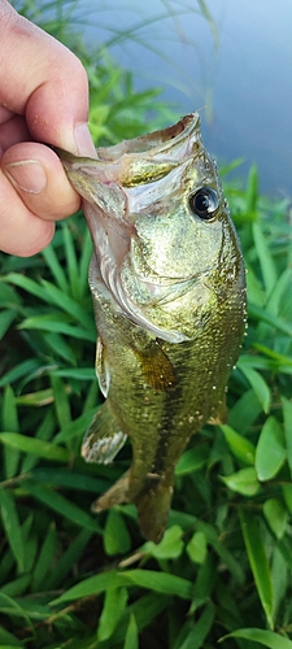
The distance from the camera to the leaf at pixel (129,580) comes out to 59.8cm.
